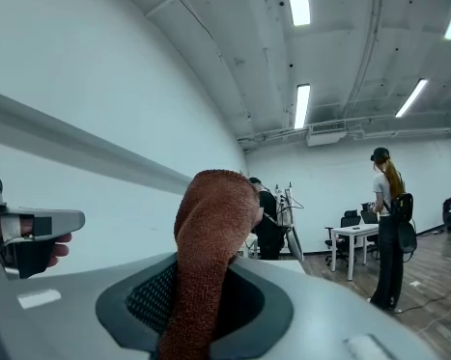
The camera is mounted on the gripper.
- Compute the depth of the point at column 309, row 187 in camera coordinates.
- It's 3.63 m away.
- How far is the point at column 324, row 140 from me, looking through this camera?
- 3.44 m, roughly.
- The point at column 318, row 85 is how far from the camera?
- That's 2.41 m.
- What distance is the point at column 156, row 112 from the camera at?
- 1.05 m or so.
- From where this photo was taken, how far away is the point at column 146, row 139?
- Maybe 0.92 m.
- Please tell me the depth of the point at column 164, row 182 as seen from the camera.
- I'd estimate 1.26 m.
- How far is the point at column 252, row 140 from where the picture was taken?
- Estimated at 3.84 m.
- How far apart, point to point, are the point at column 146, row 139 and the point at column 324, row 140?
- It comes to 4.06 m.
